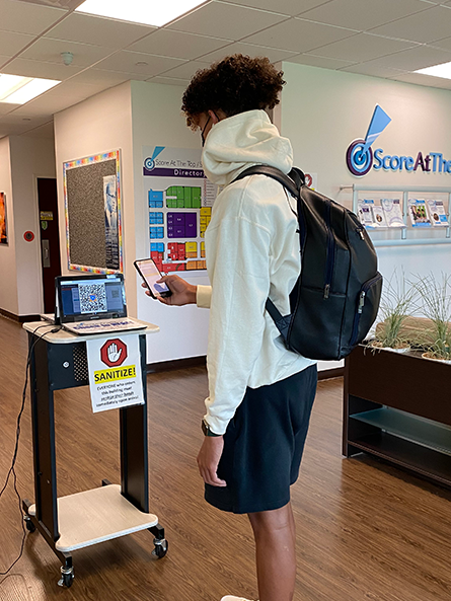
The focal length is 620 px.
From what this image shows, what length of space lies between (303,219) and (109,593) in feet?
5.33

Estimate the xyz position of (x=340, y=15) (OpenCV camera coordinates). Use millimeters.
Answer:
(731, -1817, 4069)

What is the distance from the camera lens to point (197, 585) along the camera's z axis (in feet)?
7.68

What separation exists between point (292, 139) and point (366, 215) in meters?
0.99

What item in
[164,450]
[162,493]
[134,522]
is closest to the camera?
[134,522]

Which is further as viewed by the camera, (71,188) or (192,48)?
(71,188)

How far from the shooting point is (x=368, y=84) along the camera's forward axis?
574 centimetres

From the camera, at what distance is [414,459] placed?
11.0 ft

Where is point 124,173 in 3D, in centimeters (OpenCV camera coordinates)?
(-94, -117, 578)

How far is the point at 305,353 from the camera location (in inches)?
63.4

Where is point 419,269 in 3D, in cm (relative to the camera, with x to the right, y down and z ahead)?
(193, -31, 623)

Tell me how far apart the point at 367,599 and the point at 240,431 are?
3.63ft

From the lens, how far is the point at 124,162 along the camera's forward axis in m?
5.77

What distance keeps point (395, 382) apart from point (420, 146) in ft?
11.6

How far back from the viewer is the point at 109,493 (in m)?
2.82

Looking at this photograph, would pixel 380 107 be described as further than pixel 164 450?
Yes

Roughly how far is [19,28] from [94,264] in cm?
266

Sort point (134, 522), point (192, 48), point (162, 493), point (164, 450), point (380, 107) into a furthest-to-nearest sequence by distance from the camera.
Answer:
point (380, 107) > point (192, 48) > point (164, 450) > point (162, 493) > point (134, 522)

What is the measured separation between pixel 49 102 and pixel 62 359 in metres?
4.99

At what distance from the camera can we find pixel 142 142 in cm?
565

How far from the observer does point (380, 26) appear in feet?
14.2

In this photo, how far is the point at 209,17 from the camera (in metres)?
4.03

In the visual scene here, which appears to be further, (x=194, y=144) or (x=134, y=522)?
(x=194, y=144)
